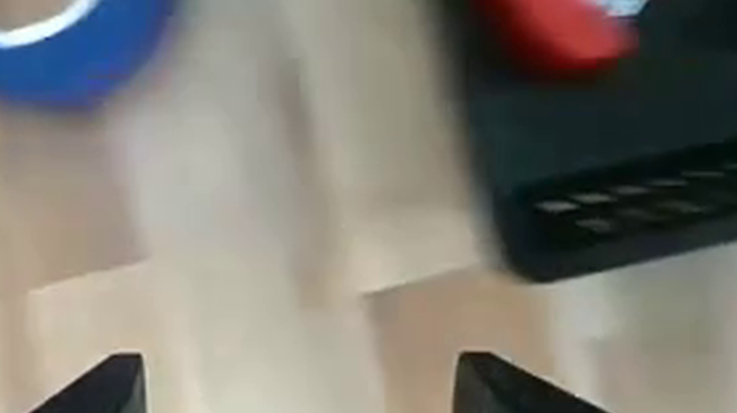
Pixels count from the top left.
Tell me the distance from the viewpoint to pixel [353, 189]. Report lengths in cm. Number only.
18.9
Pixel [725, 337] — depth, in cm? Number only.
19.3
Give me the range from the camera to pixel [576, 48]. Report lengths in cm. Number only.
16.9
Compute the depth of pixel [194, 54] in camera coordinates. Report lengths in cm. Number only.
18.8
From this vantage point, how far off is pixel [83, 141], in cm? Number only.
18.6
I want to know how far pixel [576, 48] is from pixel [725, 337]. Report lengths in cm. Number only.
7.2
How far into the scene is pixel [62, 300], counting from the camera, in cm? Number only.
18.3
Distance of pixel [611, 321] from the lens, in cm? Number only.
19.2
